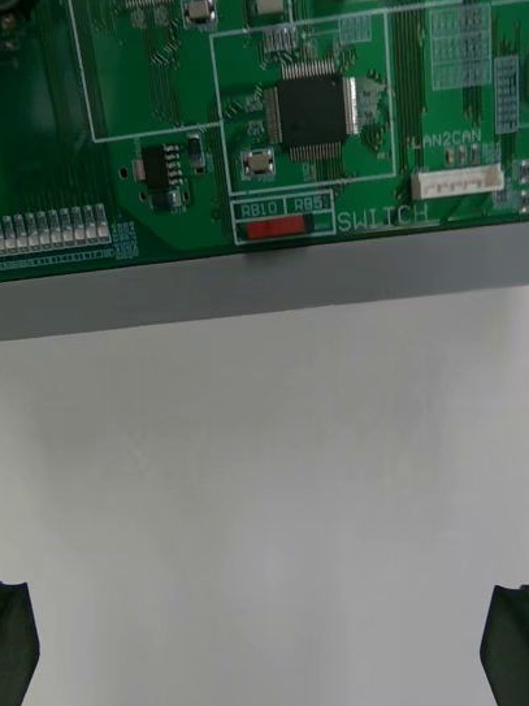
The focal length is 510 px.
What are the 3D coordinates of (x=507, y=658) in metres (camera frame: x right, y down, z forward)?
(0.044, 0.055, 0.091)

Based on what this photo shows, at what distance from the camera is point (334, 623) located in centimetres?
26.8

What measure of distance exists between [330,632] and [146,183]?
0.862ft

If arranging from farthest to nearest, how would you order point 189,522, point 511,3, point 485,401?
point 189,522 → point 485,401 → point 511,3

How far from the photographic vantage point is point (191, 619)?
0.895 ft

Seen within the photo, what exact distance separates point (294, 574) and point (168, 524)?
0.070 m

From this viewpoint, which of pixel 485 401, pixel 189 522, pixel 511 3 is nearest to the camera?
pixel 511 3

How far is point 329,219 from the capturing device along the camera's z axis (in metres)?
0.081

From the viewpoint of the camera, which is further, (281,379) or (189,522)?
(189,522)

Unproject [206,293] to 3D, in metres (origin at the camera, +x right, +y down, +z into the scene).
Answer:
(-0.010, -0.010, 0.085)

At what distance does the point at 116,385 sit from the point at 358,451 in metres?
0.120

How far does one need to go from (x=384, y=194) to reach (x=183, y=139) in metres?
0.032

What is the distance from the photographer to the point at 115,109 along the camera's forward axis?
0.079 meters

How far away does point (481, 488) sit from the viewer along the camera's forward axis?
0.803 feet

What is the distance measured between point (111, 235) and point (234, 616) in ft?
0.807

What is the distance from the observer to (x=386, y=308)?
0.228 meters

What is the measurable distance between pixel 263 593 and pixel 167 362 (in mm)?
132

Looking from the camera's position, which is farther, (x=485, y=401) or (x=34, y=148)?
(x=485, y=401)

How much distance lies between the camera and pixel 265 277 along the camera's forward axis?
0.276 ft

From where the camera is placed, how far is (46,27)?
7.6 centimetres

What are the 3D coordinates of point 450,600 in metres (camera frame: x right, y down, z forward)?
(0.095, 0.127, 0.260)

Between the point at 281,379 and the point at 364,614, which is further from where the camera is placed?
the point at 364,614

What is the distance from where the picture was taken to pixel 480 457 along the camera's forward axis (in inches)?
9.49
